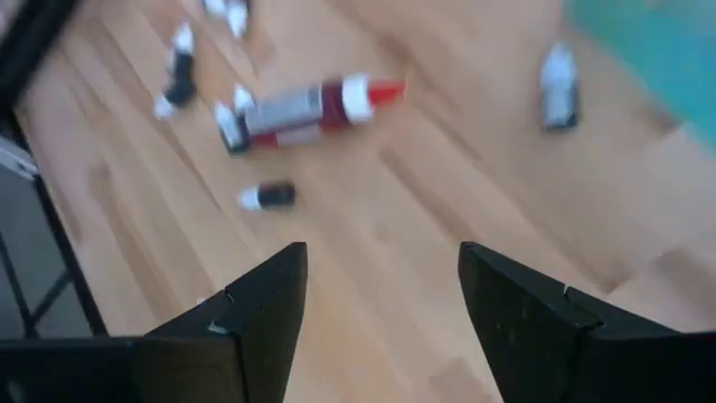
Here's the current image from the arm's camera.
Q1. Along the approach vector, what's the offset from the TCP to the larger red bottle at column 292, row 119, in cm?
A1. About 16.1 cm.

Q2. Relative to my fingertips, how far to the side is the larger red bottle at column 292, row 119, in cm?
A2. 5.6 cm left to line up with the larger red bottle at column 292, row 119.

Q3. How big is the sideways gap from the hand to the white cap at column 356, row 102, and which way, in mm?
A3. Around 12 mm left.

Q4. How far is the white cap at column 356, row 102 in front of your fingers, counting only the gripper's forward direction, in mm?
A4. Still 152 mm.

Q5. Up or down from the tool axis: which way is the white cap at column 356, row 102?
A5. To aim directly at the white cap at column 356, row 102, the end effector must shift, in its own frame, up.

